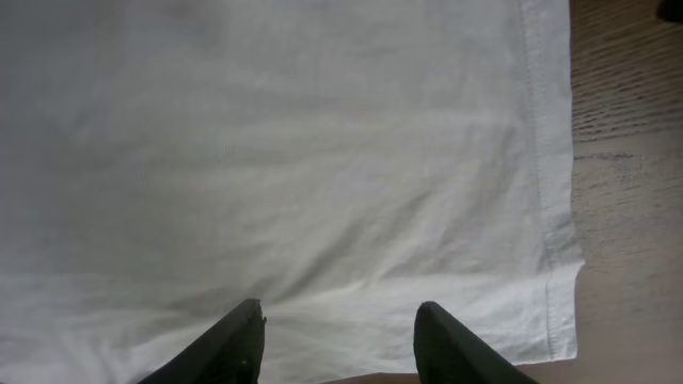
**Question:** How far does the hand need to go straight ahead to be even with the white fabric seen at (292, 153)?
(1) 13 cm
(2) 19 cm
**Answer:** 1

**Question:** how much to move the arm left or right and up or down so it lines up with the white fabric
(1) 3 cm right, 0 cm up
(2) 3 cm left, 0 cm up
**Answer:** 2

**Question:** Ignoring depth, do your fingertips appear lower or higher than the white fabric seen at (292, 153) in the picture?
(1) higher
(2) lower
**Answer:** 2

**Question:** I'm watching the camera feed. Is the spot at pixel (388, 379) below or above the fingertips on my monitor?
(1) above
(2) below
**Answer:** 2

